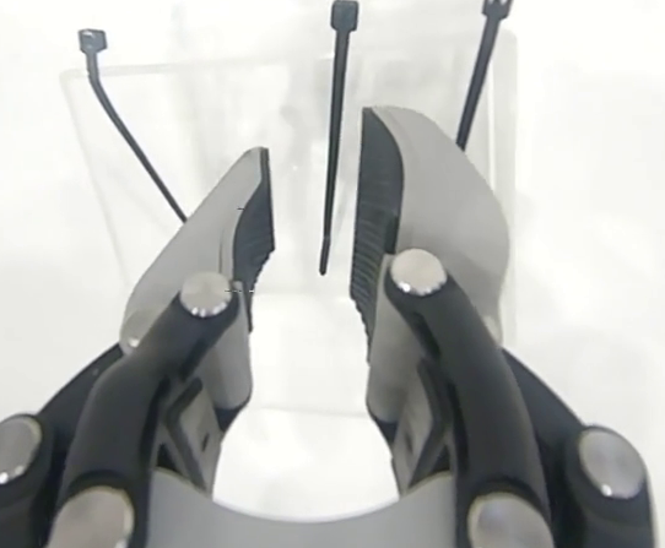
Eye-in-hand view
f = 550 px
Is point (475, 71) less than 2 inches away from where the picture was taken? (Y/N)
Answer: N
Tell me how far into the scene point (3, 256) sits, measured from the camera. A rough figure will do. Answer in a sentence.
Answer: The camera depth at point (3, 256) is 8 inches.
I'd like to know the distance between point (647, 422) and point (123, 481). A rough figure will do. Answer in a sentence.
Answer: Point (647, 422) and point (123, 481) are 6 inches apart.
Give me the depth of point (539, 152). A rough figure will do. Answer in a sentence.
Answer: Point (539, 152) appears at a camera distance of 5 inches.
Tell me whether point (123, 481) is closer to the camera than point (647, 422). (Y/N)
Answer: Y
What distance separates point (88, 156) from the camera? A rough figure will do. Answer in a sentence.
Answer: The image puts point (88, 156) at a depth of 7 inches.
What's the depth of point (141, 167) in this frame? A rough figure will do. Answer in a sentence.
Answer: Point (141, 167) is at a depth of 7 inches.
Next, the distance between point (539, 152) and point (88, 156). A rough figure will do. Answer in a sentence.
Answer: Point (539, 152) and point (88, 156) are 5 inches apart.
